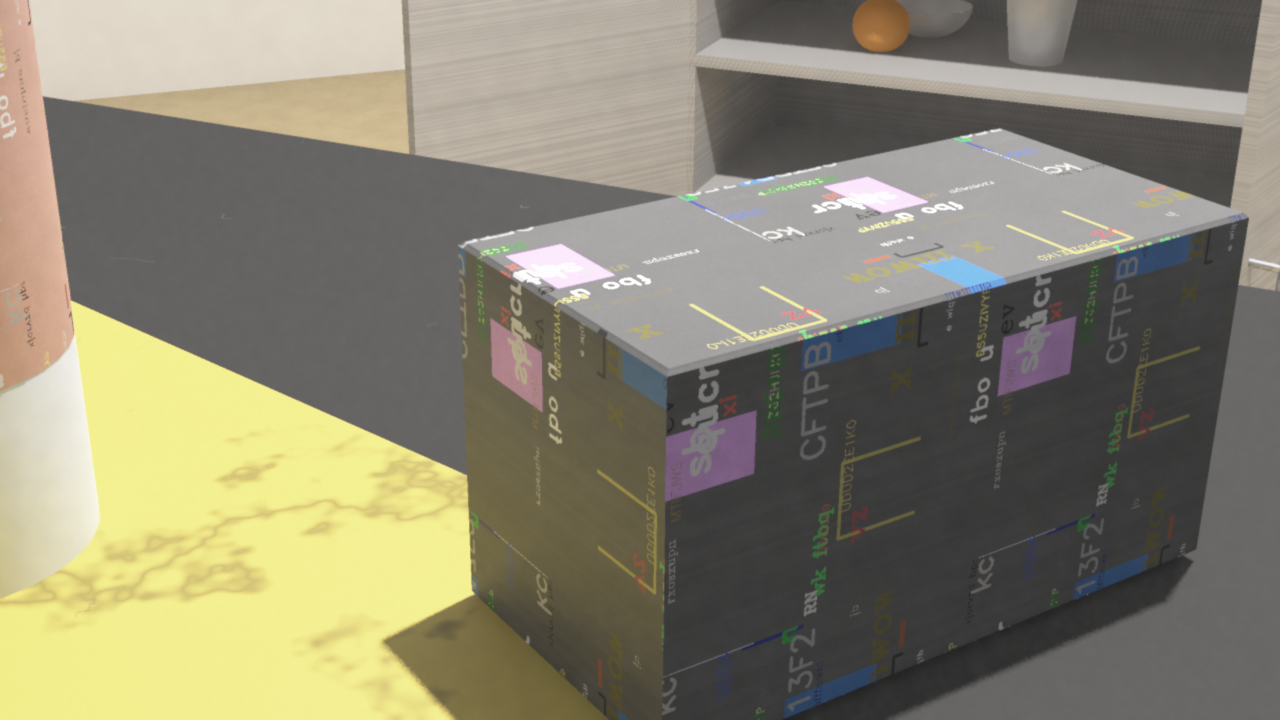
estimated depth of the box at 837,417 (mm) ... 267
pixel 853,289 z distance from camera (mm) ... 273
pixel 540,647 distance to camera (mm) ... 300
depth reading for pixel 838,304 (mm) ... 268
which farther pixel 857,379 or pixel 67,592 ... pixel 67,592
pixel 881,269 depth from viewpoint (mm) ... 281
